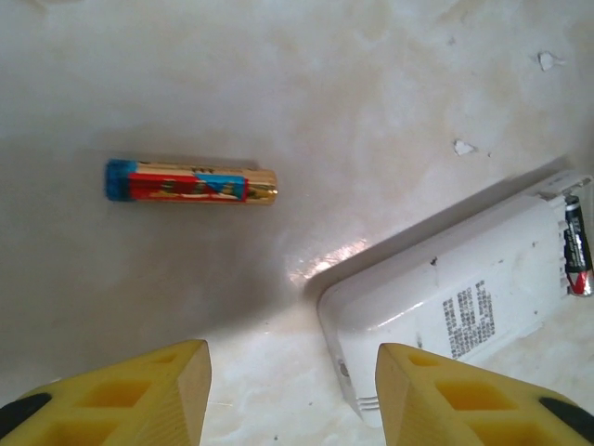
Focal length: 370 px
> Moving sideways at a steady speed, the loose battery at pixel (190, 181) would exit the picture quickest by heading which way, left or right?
left
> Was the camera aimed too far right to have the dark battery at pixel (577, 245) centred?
no
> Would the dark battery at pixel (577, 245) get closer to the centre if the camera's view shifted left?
no
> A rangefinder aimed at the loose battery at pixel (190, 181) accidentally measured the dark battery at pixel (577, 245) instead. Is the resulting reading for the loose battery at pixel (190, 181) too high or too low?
too high
